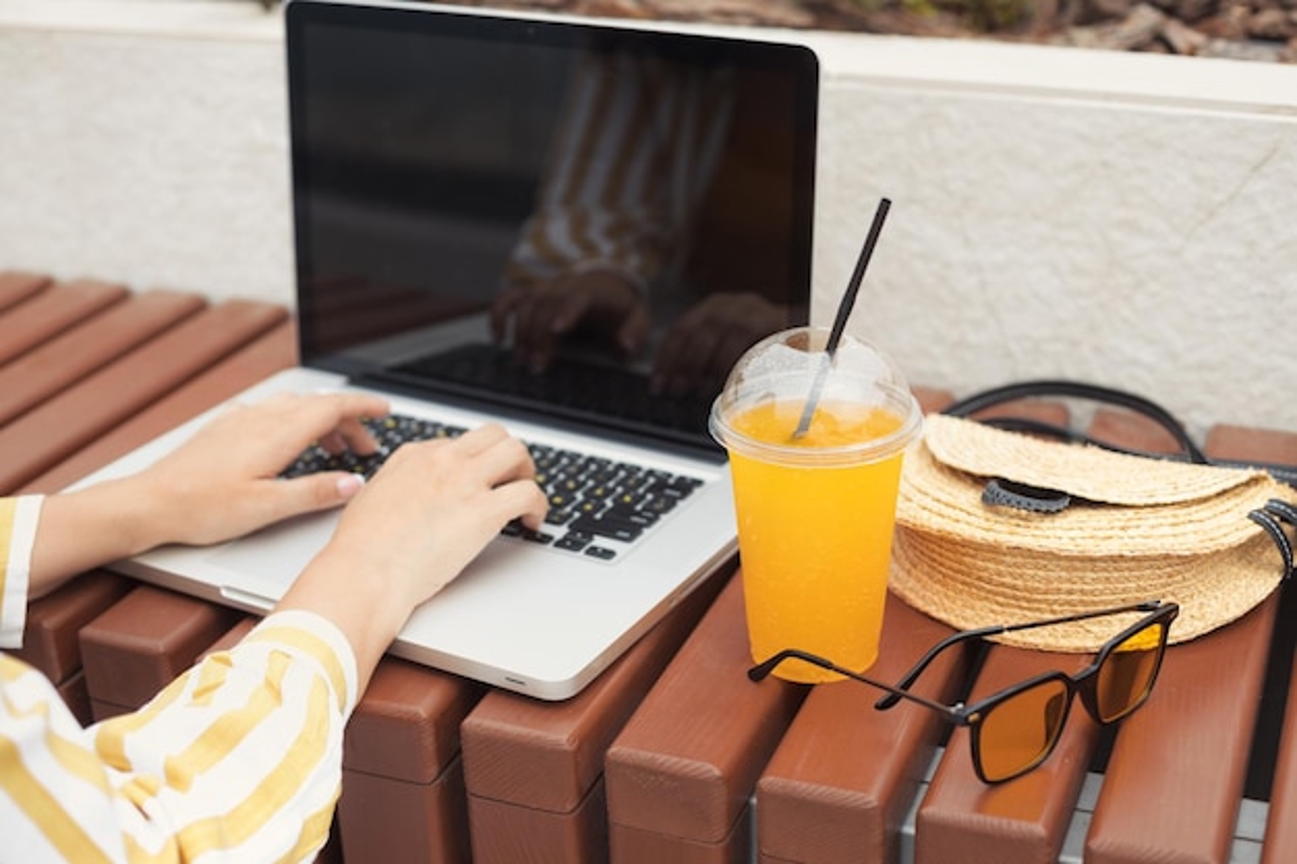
### Give the true size of the clear plastic dome lid along its longest axis.
approx. 9.7 cm

### Length of the plastic cup?
approx. 16.7 cm

### Tell me the distance between the camera and the laptop keyboard.
approx. 144.8 cm

